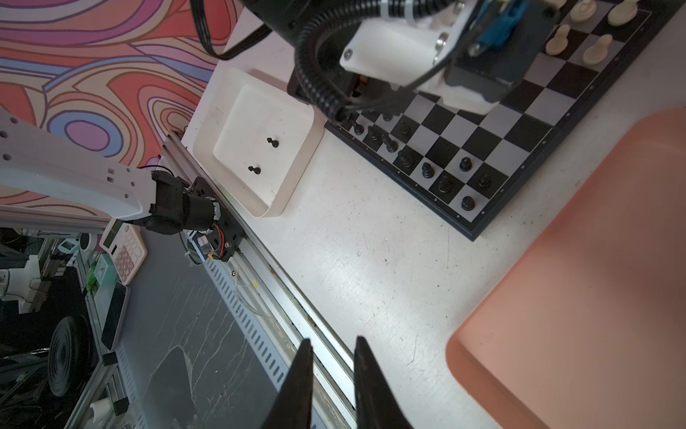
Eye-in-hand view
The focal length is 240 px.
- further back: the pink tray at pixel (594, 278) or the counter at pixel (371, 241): counter
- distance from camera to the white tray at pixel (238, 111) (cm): 50.6
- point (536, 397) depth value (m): 0.224
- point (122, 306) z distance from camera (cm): 61.2
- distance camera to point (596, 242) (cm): 21.7
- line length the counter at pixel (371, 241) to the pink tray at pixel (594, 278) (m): 0.214
